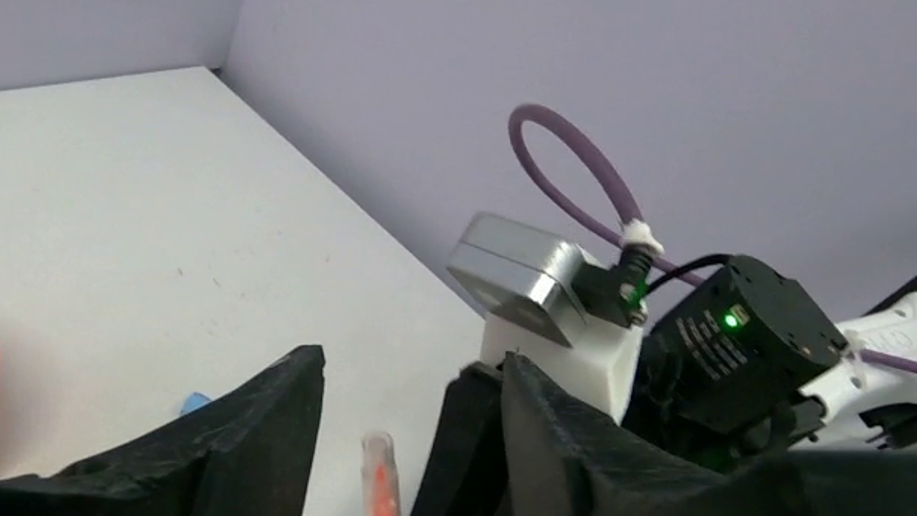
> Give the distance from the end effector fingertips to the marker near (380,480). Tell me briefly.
From the end effector fingertips to the marker near (380,480) it is 0.034 m.
